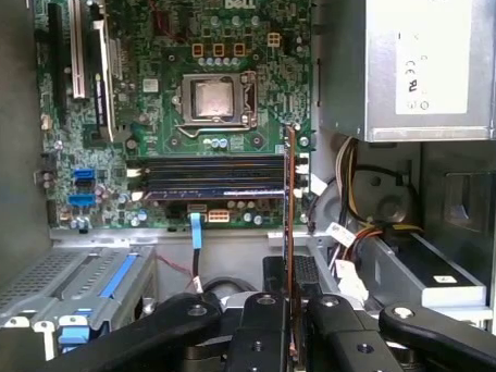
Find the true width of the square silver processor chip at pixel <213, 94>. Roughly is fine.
34 mm wide.

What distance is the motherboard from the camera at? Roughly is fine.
About 387 mm.

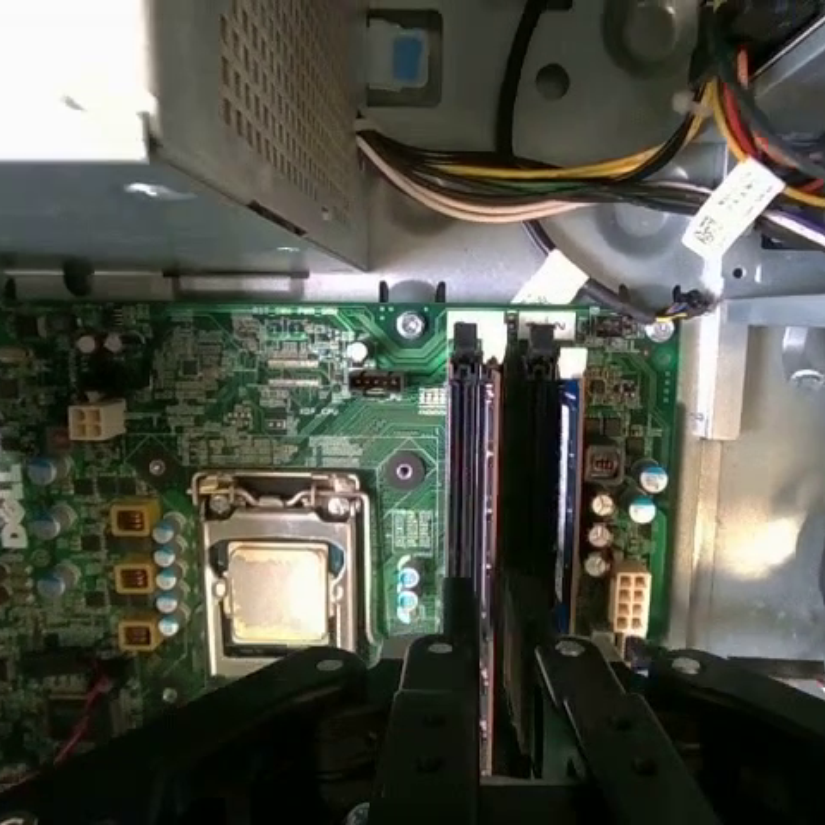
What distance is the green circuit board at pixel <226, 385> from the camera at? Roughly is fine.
About 201 mm.

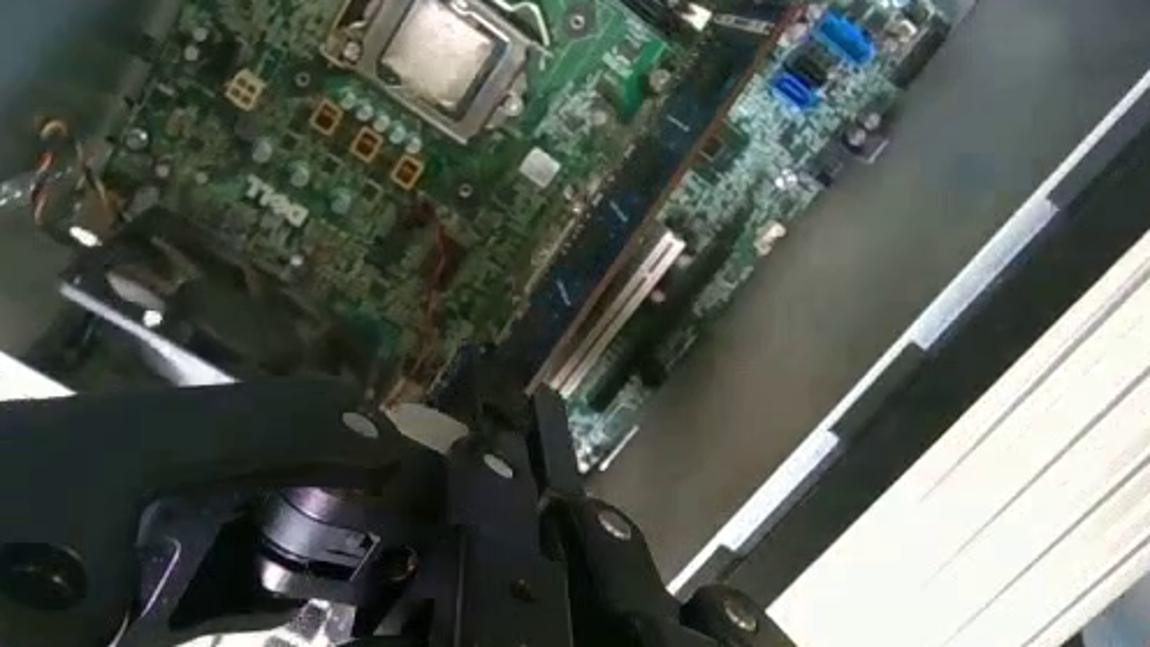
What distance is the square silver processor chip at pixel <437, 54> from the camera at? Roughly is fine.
About 344 mm.

